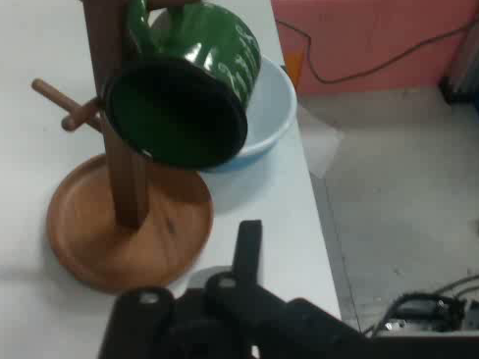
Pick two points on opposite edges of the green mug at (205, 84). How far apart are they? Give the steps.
Actual size ~ 7.4 cm
Edges: (129, 64), (249, 96)
Apparent size = sqrt((249 - 129)**2 + (96 - 64)**2) = 124 px
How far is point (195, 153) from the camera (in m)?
0.399
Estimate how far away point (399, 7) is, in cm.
129.8
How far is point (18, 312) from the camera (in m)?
0.504
